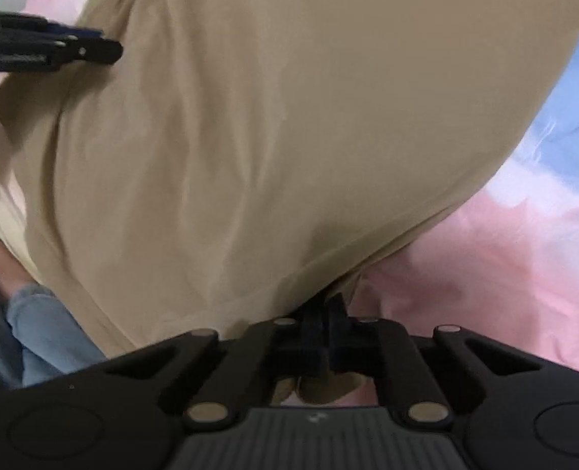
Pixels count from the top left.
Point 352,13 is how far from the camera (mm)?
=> 152
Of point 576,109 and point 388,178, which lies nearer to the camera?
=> point 388,178
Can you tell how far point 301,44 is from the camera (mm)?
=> 156
